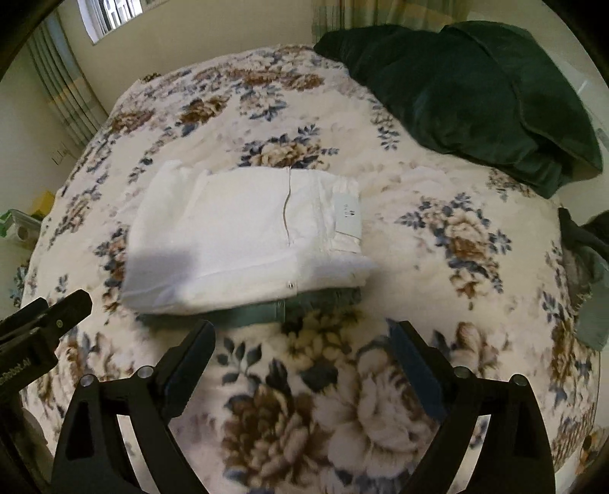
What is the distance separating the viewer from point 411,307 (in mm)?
262

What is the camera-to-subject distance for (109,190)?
0.372 metres

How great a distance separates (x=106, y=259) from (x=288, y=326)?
1.146 feet

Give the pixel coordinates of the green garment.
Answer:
(273, 310)

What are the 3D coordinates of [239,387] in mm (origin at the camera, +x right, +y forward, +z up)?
(-72, 232, -152)

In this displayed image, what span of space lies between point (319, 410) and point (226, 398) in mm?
108

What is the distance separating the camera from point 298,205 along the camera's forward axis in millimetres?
281

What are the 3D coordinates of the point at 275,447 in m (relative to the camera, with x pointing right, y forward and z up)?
(-0.030, 0.198, -0.219)

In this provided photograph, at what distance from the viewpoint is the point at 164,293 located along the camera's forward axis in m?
0.236

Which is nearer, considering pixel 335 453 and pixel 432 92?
pixel 335 453

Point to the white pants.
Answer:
(244, 235)

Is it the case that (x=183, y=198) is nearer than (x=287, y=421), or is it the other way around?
(x=287, y=421)

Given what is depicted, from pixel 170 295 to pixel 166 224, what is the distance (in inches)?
4.19

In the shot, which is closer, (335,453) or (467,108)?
(335,453)

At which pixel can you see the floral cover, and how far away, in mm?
(343, 399), 221 mm

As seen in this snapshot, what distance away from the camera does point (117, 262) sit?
1.009 feet

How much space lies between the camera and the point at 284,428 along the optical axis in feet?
0.687

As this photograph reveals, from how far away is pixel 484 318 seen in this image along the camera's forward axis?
24.1cm

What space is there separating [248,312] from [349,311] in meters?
0.119

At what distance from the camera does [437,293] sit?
26.6 cm
